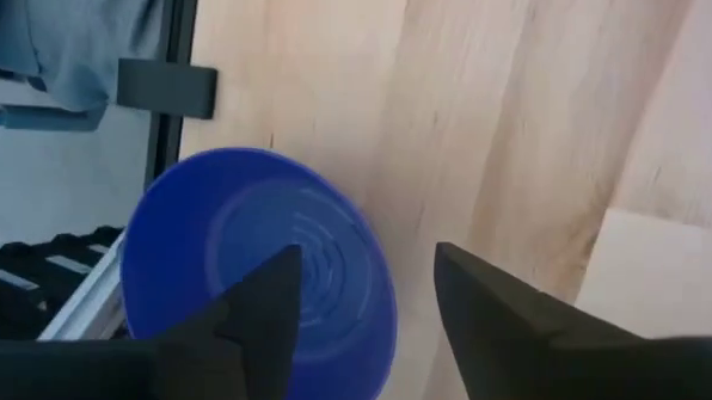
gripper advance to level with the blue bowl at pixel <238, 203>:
0.068 m.
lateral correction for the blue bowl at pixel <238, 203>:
Left.
